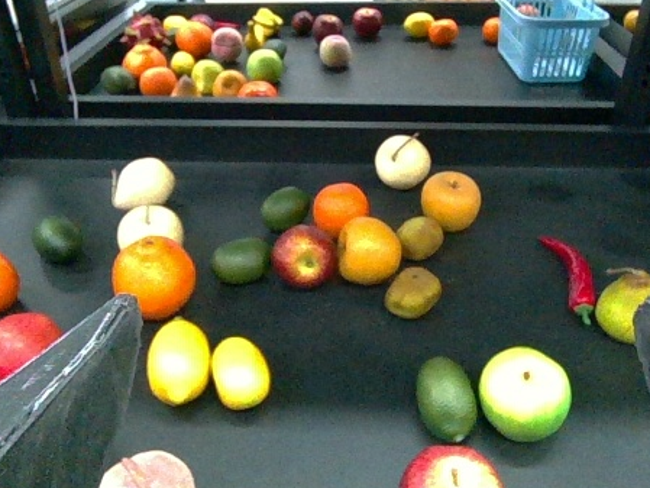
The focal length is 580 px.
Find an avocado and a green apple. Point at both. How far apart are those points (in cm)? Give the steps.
Avocado: at (448, 396), depth ≈ 56.1 cm
Green apple: at (524, 393), depth ≈ 54.9 cm
Gap in the image plane ≈ 7.2 cm
Depth gap = 56.1 − 54.9 = 1.2 cm
Total distance = √(gap in the image plane² + depth gap²) = √(7.2² + 1.2²) = 7.3 cm
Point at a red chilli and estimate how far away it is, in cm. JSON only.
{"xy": [579, 280], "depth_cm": 73.7}
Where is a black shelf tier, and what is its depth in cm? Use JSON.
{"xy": [309, 458], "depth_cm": 55.0}
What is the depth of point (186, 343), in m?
0.596
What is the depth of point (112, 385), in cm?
9.0
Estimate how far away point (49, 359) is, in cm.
8.0
